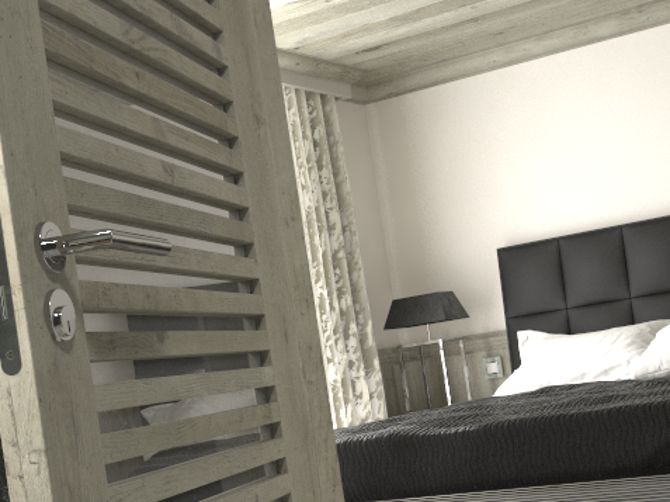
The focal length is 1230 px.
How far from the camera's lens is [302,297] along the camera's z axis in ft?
8.33

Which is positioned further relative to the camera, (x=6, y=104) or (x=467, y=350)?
(x=467, y=350)

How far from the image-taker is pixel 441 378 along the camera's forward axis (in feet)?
24.9

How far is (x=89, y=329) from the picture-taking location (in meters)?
1.64

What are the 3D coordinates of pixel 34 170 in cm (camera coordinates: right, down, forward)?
(-35, -9, 153)

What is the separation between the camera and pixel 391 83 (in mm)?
7693

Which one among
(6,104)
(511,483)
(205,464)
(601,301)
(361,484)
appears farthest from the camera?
(601,301)

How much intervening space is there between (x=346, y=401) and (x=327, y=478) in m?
4.50

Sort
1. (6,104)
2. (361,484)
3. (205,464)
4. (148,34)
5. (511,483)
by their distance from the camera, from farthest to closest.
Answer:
1. (361,484)
2. (511,483)
3. (148,34)
4. (205,464)
5. (6,104)

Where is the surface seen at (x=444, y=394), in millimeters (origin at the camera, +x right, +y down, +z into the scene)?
(680, 890, 7578)

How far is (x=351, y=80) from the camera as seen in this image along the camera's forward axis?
737cm

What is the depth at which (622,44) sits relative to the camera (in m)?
6.93

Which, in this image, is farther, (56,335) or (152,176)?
(152,176)

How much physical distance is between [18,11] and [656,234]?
5543 millimetres

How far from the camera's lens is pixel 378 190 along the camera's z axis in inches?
309

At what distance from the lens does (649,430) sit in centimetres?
382

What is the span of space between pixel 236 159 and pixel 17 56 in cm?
76

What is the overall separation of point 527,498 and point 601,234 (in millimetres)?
3415

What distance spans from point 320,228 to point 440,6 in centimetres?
149

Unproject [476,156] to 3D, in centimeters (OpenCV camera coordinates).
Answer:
(87, -57, 746)

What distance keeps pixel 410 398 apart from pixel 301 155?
1.74 m

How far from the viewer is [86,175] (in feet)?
5.63

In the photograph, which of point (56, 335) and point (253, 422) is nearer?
point (56, 335)
